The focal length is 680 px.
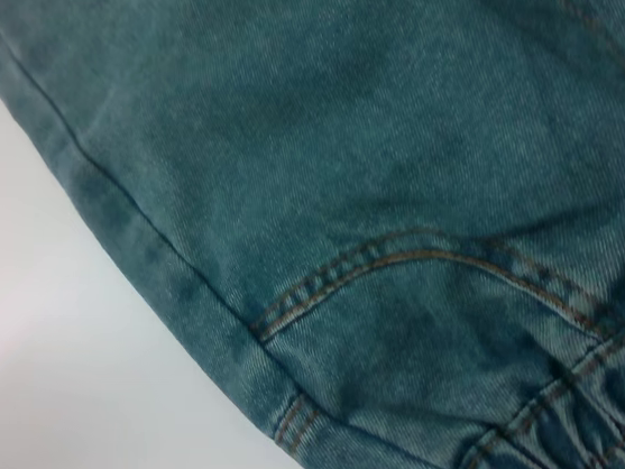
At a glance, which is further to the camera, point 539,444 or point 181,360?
point 181,360

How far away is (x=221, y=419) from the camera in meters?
0.241

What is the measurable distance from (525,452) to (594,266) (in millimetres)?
58

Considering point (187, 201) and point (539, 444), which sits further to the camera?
point (187, 201)

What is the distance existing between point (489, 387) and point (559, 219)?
0.178 ft

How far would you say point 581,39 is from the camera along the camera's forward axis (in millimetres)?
207

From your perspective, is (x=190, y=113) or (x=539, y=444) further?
(x=190, y=113)

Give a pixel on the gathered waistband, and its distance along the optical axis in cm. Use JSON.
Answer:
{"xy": [585, 438], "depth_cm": 19.3}

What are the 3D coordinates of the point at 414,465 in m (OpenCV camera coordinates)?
(0.032, 0.072, 0.210)

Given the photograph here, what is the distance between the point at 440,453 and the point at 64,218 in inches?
6.90

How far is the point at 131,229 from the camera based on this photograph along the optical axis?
0.857 ft

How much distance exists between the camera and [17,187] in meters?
0.294

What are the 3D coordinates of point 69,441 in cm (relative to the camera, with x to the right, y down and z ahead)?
(-9.4, 8.0, 26.4)

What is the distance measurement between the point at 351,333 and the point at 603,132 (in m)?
0.097

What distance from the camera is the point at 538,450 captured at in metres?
0.197

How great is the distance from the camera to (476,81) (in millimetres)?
217

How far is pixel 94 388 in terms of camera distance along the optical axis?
264mm

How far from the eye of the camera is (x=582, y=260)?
19.6 centimetres
